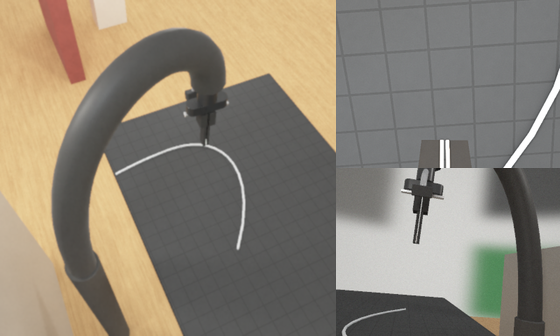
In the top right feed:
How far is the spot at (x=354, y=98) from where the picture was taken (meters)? 0.314 m
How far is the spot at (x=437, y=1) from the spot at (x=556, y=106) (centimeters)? 15.6 cm
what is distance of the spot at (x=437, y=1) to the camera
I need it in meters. 0.283 m
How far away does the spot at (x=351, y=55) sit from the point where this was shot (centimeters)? 29.8 cm
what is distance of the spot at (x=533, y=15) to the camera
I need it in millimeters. 291 mm
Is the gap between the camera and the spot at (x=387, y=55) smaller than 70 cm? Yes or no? yes
